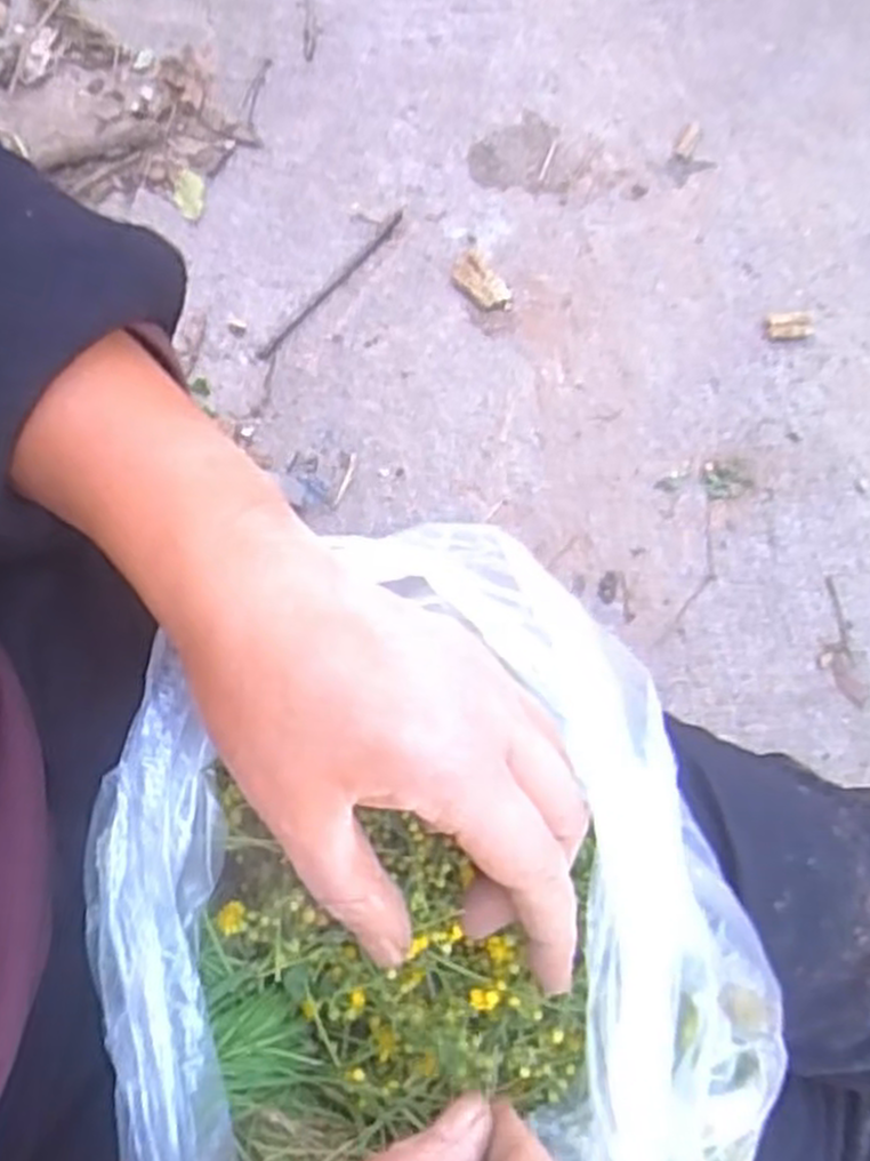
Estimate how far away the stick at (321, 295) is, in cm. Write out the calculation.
Edge pixels: (403, 213), (259, 360)
Actual size ≈ 18.9 cm
Size in pixels = sqrt((403 - 259)^2 + (360 - 213)^2) = 206 px
Focal length ≈ 910 px
Distance from the camera = focal length * actual size / size in pixels = 910 * 18.9 / 206 = 83.5 cm
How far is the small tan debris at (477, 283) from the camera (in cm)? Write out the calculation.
Edge pixels: (458, 256), (504, 310)
Actual size ≈ 6.4 cm
Size in pixels = sqrt((504 - 458)^2 + (310 - 256)^2) = 71 px
Distance from the camera = focal length * actual size / size in pixels = 910 * 6.4 / 71 = 82.0 cm
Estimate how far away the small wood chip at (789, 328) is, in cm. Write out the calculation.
Edge pixels: (764, 329), (813, 327)
Actual size ≈ 4.3 cm
Size in pixels = sqrt((813 - 764)^2 + (329 - 327)^2) = 49 px
Distance from the camera = focal length * actual size / size in pixels = 910 * 4.3 / 49 = 79.9 cm
